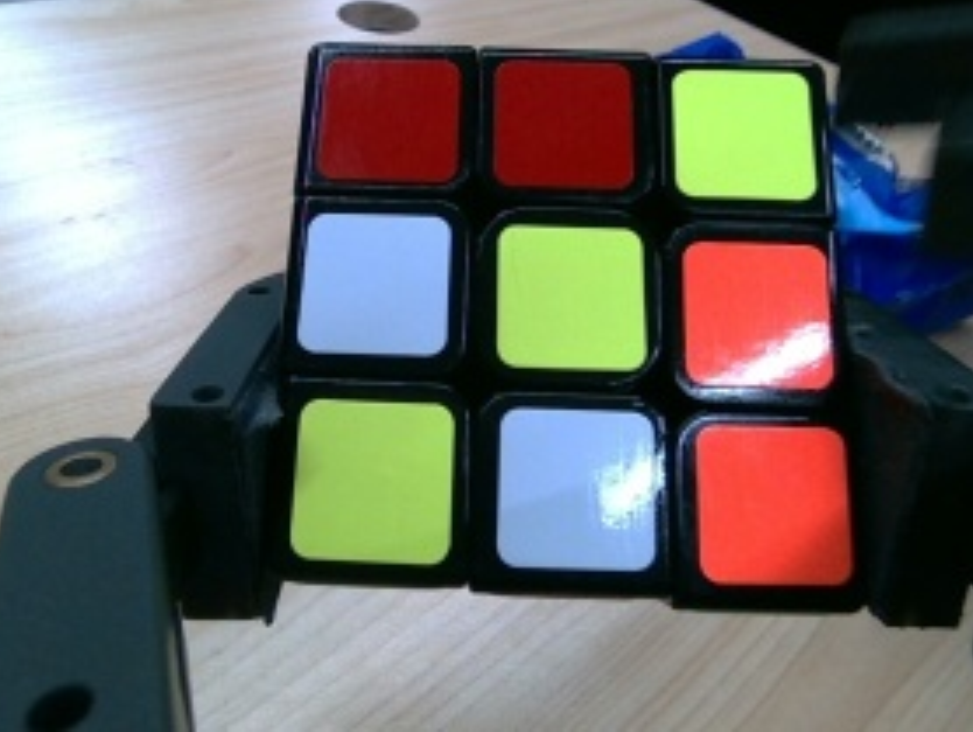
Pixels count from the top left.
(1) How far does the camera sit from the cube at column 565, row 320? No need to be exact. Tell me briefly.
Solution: Roughly 9 centimeters from the viewpoint.
